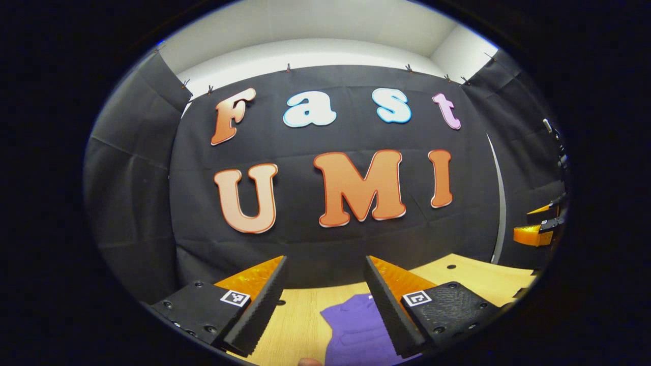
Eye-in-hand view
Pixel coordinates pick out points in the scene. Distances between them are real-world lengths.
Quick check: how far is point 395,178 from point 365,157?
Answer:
About 16.7 centimeters.
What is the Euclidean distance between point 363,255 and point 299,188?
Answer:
About 44.6 centimeters apart.
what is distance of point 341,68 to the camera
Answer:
That's 71.6 centimeters.
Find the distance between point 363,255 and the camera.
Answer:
Looks like 66.1 centimeters.
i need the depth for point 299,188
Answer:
The camera is 67.1 centimeters from point 299,188.
